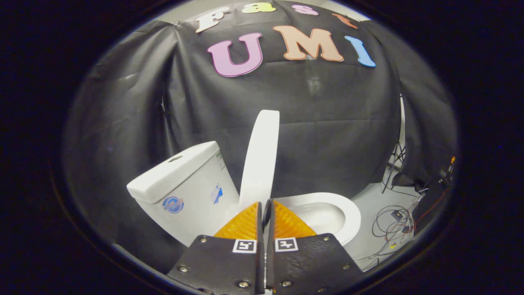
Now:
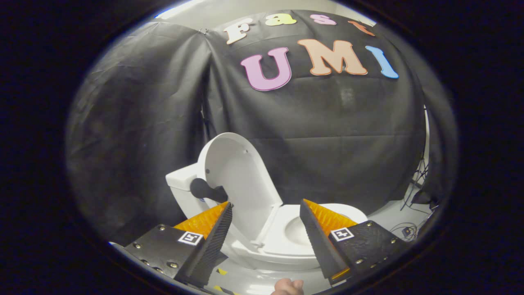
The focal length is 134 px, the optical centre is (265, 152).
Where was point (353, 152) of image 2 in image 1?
[328, 138]
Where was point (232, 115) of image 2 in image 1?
[196, 106]
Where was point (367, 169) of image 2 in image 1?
[344, 154]
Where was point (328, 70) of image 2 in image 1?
[303, 55]
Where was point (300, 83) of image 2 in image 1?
[271, 68]
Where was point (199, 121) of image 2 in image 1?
[159, 115]
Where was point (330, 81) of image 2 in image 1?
[304, 66]
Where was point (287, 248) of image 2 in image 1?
hidden
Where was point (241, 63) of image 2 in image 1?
[208, 49]
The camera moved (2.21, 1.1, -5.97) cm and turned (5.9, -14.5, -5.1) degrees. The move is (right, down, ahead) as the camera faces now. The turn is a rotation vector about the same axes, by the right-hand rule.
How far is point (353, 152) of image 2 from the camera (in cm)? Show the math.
Match in image 1: (328, 138)
Lens distortion: too large to triangulate
Estimated depth ~ 61.9 cm
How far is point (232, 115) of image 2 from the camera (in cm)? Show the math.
Match in image 1: (196, 106)
Lens distortion: too large to triangulate
Estimated depth ~ 81.0 cm
